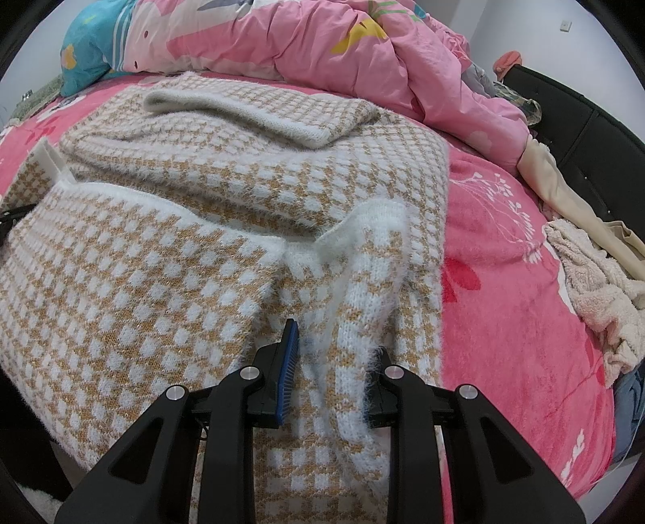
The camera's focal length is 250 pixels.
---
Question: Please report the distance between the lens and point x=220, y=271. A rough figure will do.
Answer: 11 centimeters

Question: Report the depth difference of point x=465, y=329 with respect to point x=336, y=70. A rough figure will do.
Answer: -19 centimeters

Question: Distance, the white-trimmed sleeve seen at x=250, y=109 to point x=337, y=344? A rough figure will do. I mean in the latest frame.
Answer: 20 centimeters

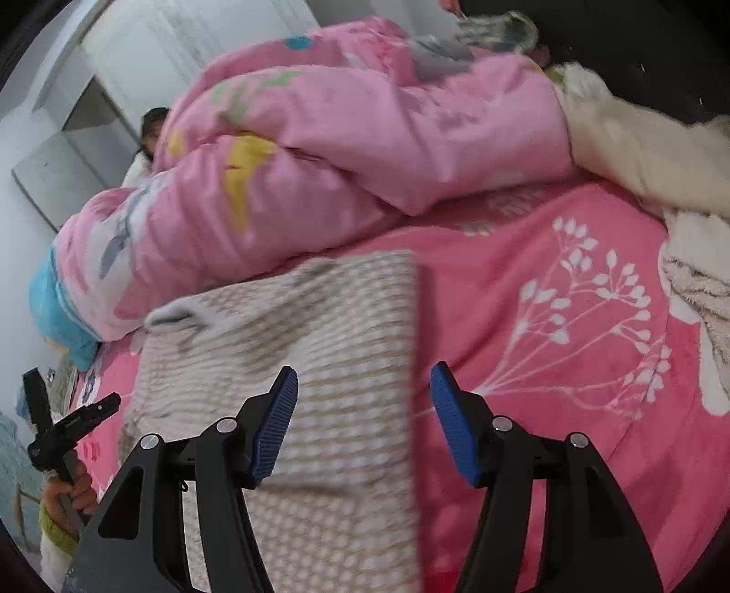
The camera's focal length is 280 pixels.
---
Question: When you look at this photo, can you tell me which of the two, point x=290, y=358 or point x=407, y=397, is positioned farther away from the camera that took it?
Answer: Point x=290, y=358

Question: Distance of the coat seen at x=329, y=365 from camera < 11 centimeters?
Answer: No

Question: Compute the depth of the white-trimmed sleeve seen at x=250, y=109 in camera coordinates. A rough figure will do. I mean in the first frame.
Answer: 17 centimeters

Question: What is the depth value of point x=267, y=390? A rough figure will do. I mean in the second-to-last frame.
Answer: 7 centimeters

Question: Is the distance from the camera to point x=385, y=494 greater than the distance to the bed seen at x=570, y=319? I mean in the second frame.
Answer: No

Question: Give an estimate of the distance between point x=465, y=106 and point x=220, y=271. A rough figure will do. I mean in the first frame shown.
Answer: 44 centimeters

